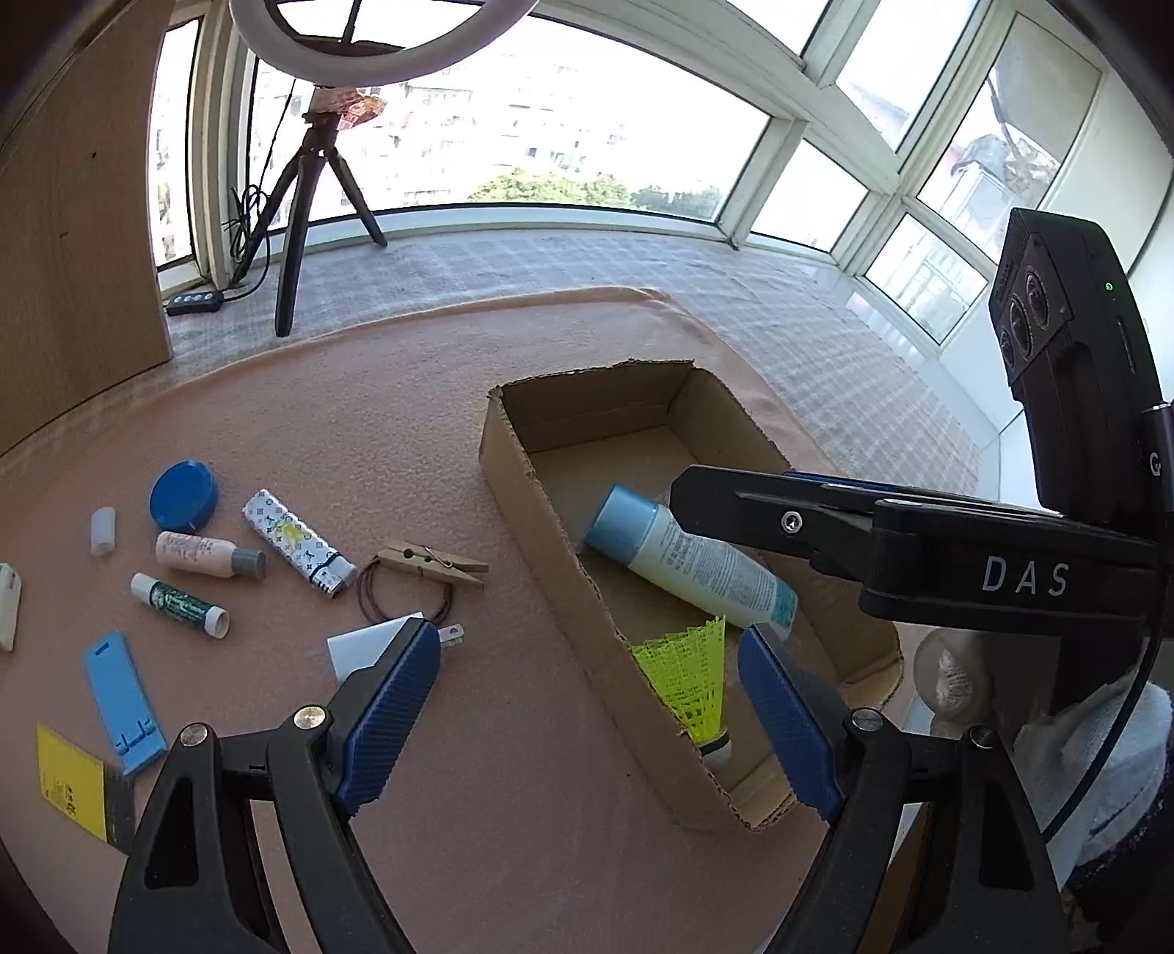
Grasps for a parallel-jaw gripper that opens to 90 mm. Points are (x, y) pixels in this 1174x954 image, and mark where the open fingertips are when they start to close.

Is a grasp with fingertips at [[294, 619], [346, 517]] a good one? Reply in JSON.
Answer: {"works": true}

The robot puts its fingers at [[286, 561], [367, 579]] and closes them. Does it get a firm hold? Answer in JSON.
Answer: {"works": false, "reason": "too_narrow"}

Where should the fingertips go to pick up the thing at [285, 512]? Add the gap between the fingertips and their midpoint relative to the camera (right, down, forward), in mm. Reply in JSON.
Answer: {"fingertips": [[302, 606], [349, 536]], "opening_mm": 49, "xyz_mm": [-142, 38, 211]}

